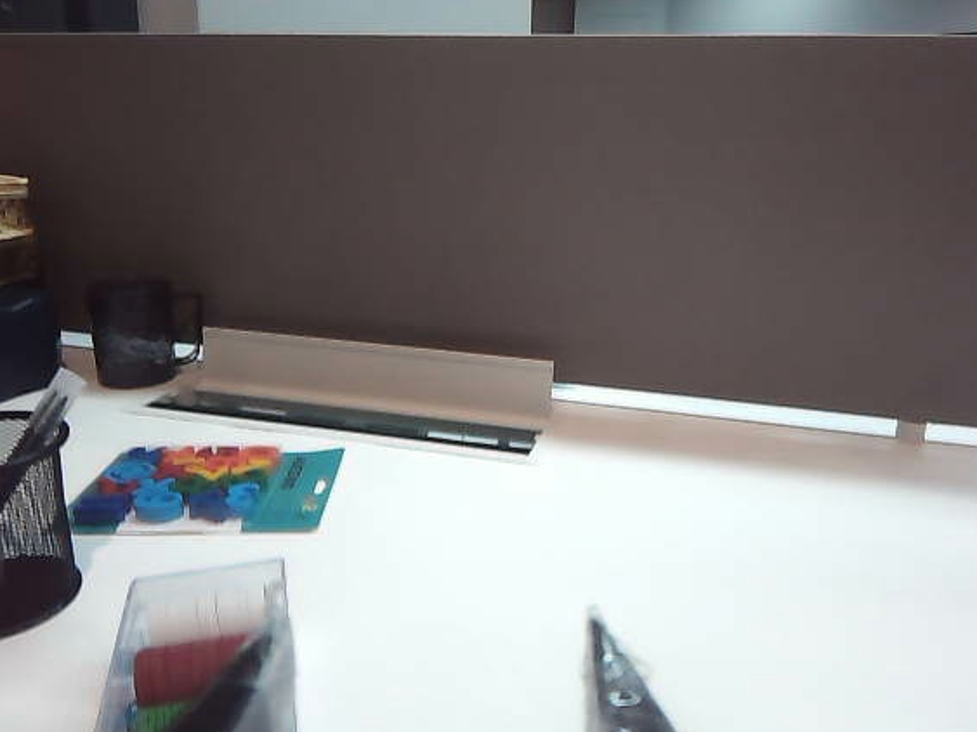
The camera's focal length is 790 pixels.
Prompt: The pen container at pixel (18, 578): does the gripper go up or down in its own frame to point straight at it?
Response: Down

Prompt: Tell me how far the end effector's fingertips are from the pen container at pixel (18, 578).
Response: About 422 mm

